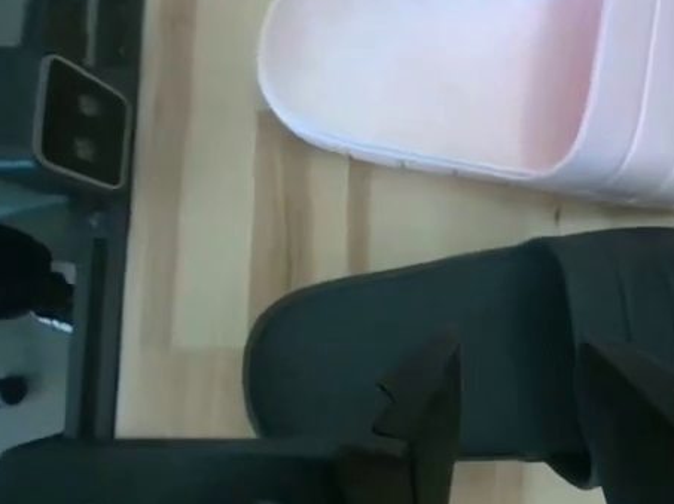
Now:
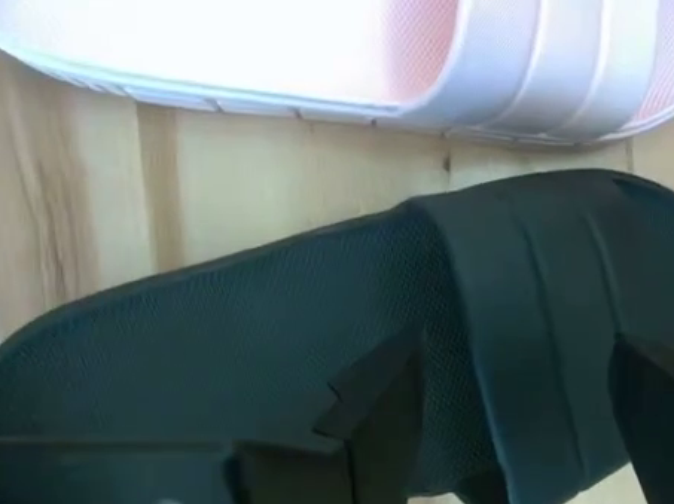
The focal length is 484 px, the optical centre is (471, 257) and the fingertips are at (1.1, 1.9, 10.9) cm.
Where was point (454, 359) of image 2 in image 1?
[560, 358]
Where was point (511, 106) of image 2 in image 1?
[610, 180]
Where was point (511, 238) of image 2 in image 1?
[606, 272]
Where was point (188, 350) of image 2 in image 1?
[375, 328]
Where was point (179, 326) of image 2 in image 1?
[371, 311]
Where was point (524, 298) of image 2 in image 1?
[612, 316]
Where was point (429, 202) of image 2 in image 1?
[544, 242]
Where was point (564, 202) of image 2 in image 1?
[646, 251]
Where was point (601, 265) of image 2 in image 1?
[672, 299]
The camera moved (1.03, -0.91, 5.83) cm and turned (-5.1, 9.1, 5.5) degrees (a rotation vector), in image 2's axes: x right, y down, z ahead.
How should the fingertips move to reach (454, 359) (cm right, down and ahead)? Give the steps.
Match in image 1: (560, 358)
Lens distortion: small
Corrected for the turn = (560, 358) rotated by (5.1, -9.1, -5.5) degrees = (488, 307)
Parallax in y = 307 − 359 = -52 px
Pixels from centre = 307 − 257 = 50 px
Depth = (focal length × move down − pixels from centre × move ahead) ÷ parallax = (484 × (-0.91) − 50 × 5.83) ÷ (-52) = (-440.44 − 291.5) ÷ (-52) = -731.94 ÷ (-52) = 14.1 cm
Right of the camera = (x − centre x) × depth ÷ focal length = (454 − 471) × 14.1 ÷ 484 = -0.5 cm
Down from the camera = (y − centre y) × depth ÷ focal length = (359 − 257) × 14.1 ÷ 484 = 3.0 cm
From the fingertips = (right, down, depth) − fingertips = (-0.5, 3.0, 14.1) − (1.1, 1.9, 10.9) = (-1.6, 1.1, 3.2) cm
Between the fingers? no
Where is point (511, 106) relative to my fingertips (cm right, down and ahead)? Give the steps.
Match in image 1: (610, 180)
Lens distortion: small
Corrected for the turn = (610, 180) rotated by (5.1, -9.1, -5.5) degrees = (522, 129)
Parallax in y = 129 − 106 = 23 px
Pixels from centre = 129 − 257 = -128 px
Depth = (focal length × move down − pixels from centre × move ahead) ÷ parallax = (484 × (-0.91) − (-128) × 5.83) ÷ 23 = (-440.44 − (-746.24)) ÷ 23 = 305.8 ÷ 23 = 13.3 cm
Right of the camera = (x − centre x) × depth ÷ focal length = (511 − 471) × 13.3 ÷ 484 = 1.1 cm
Down from the camera = (y − centre y) × depth ÷ focal length = (106 − 257) × 13.3 ÷ 484 = -4.1 cm
From the fingertips = (right, down, depth) − fingertips = (1.1, -4.1, 13.3) − (1.1, 1.9, 10.9) = (0.0, -6.0, 2.4) cm
Between the fingers? no
